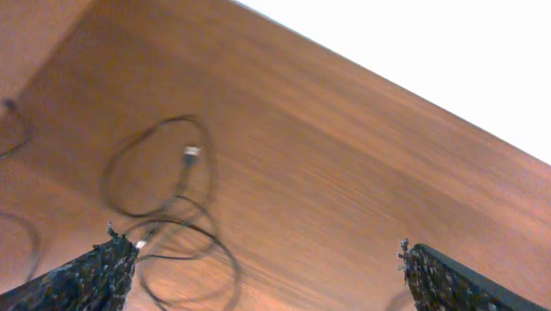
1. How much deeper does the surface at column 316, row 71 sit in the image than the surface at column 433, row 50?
Depth difference is 0.085 meters.
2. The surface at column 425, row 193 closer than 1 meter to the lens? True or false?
true
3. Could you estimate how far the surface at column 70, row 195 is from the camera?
About 0.432 meters.
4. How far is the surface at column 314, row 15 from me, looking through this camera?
It's about 0.486 meters away.
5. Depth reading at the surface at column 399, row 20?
The surface at column 399, row 20 sits about 0.415 meters away.
